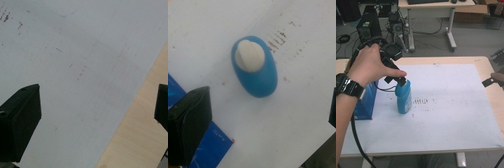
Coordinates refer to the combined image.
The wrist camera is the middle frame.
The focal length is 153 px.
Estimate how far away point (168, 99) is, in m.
0.281
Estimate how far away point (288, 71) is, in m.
0.352
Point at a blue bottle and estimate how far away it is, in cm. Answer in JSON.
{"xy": [255, 66], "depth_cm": 16.7}
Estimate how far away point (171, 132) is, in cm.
6.4
